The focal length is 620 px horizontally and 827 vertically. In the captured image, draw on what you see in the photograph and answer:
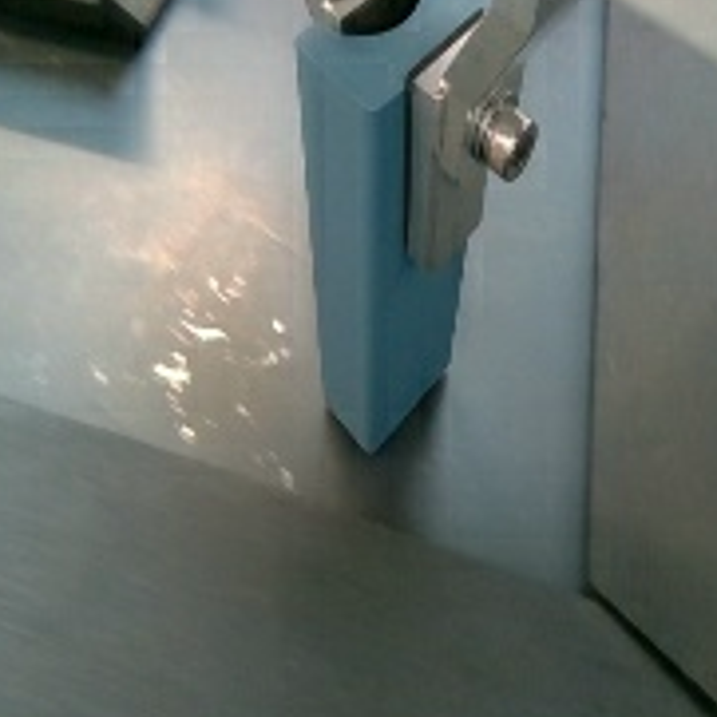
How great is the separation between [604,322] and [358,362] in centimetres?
9.0

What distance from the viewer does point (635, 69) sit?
251 mm

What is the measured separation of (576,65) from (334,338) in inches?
7.06

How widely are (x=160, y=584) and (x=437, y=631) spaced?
0.060 m

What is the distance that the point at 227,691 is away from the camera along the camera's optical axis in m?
0.112

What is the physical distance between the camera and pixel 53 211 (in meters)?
0.236

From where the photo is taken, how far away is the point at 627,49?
261 millimetres

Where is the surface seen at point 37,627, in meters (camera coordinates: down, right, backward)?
(0.036, -0.058, -0.114)

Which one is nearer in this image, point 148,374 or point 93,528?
point 93,528

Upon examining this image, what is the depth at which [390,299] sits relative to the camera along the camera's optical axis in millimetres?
159

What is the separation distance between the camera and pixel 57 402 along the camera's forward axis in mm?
202

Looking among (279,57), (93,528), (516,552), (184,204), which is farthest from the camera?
(279,57)

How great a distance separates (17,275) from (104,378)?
0.165 feet

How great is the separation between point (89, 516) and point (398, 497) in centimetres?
8.6

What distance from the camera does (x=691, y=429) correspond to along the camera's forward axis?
6.48 inches

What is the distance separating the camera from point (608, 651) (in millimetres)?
148

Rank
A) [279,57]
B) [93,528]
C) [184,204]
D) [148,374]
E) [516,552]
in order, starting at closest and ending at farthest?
[93,528] < [516,552] < [148,374] < [184,204] < [279,57]

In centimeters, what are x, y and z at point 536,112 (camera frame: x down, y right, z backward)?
(-8.1, 7.9, -26.6)

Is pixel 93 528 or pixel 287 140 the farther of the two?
pixel 287 140

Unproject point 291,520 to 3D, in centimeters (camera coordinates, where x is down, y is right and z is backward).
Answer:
(3.2, -1.8, -16.7)

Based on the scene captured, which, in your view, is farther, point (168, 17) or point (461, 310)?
point (168, 17)

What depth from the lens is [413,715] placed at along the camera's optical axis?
11.6cm

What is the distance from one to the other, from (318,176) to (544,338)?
0.355 feet
